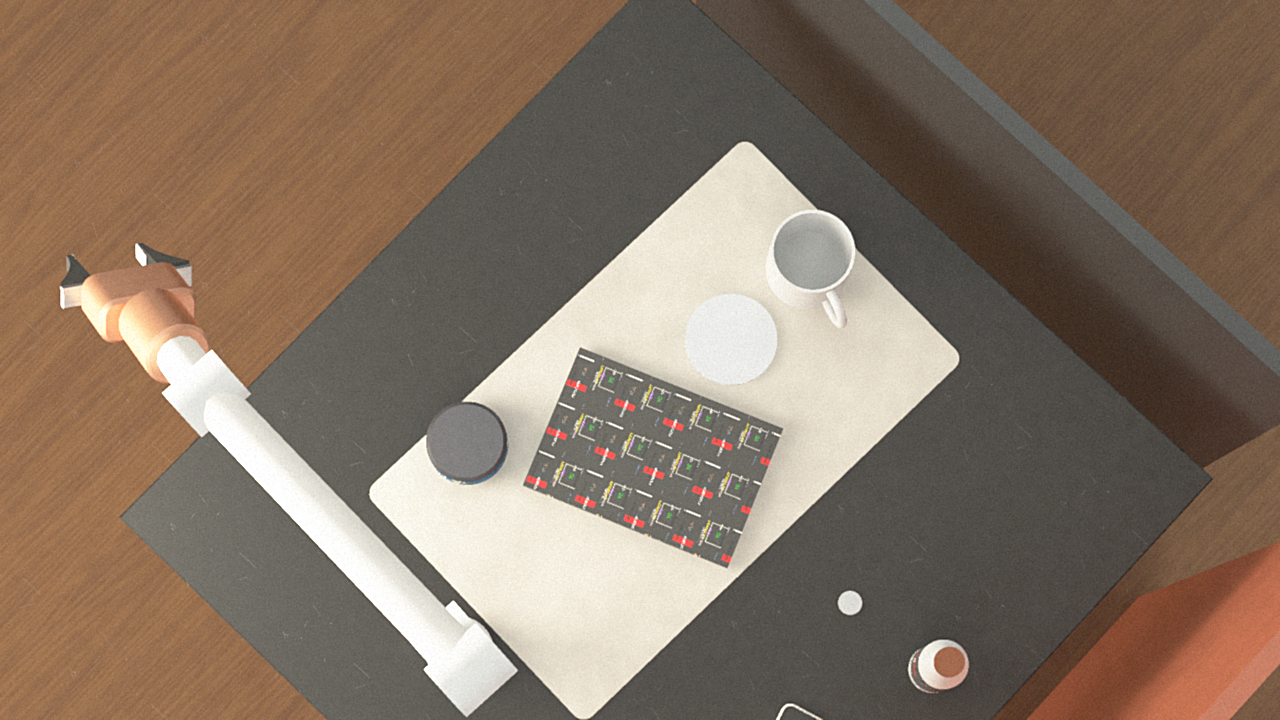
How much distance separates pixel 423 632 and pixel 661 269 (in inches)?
29.00

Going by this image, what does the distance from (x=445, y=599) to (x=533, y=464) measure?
168mm

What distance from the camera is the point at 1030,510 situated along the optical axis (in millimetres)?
2811

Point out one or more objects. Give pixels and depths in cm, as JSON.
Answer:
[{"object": "coin", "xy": [850, 602], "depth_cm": 279.2}, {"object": "can", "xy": [467, 443], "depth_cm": 278.2}]

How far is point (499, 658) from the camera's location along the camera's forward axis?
219.8 cm

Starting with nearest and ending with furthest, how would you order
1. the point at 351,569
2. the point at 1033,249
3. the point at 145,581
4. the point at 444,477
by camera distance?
the point at 351,569, the point at 444,477, the point at 1033,249, the point at 145,581

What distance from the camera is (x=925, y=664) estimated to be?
2667 millimetres

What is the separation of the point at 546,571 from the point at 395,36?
1.199 meters

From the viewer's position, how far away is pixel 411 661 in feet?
9.122

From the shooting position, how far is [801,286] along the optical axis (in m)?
2.844

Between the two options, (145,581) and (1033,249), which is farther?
(145,581)

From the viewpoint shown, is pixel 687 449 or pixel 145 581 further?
pixel 145 581

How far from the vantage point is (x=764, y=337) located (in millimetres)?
2834

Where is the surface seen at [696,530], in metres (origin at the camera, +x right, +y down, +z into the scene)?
(0.059, 0.178, 2.793)

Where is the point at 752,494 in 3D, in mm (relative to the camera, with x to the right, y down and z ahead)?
(118, 141, 2800)

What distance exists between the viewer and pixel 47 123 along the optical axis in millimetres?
3731

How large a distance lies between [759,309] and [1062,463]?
0.358m

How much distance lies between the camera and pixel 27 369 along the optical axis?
3674mm
